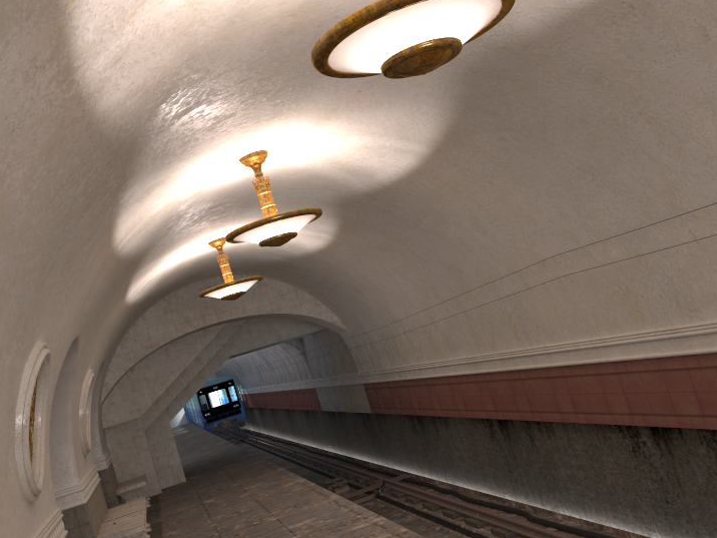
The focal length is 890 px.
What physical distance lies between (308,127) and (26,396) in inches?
142

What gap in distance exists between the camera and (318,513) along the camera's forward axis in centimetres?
1105

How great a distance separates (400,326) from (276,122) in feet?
25.7

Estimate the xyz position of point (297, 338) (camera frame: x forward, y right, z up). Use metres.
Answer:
(22.91, -1.57, -1.79)

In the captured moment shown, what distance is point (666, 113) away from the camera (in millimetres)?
6389

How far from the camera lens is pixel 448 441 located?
50.0 ft

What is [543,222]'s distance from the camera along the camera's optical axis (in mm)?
8986

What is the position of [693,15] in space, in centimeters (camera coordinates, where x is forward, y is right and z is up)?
(540, 201, 152)

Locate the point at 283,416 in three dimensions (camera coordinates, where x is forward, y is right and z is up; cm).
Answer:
(3327, -281, -553)

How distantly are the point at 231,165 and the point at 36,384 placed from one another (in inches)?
119

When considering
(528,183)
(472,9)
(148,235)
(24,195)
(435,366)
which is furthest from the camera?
(435,366)

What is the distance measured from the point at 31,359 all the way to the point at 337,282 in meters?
9.95

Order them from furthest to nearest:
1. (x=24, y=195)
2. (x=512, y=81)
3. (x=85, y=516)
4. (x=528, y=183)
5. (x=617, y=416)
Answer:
(x=85, y=516) > (x=617, y=416) > (x=528, y=183) > (x=512, y=81) > (x=24, y=195)

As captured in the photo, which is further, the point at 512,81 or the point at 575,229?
the point at 575,229

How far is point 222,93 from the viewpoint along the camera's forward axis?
6.52 metres

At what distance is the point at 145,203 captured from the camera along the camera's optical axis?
8250 millimetres

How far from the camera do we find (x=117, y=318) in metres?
13.7

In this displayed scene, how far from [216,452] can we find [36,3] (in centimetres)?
2329

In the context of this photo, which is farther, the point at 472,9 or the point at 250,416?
the point at 250,416

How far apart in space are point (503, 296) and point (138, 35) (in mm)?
7283

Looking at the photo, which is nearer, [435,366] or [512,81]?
[512,81]

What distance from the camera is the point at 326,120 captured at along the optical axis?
828cm

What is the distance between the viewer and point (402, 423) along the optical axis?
698 inches
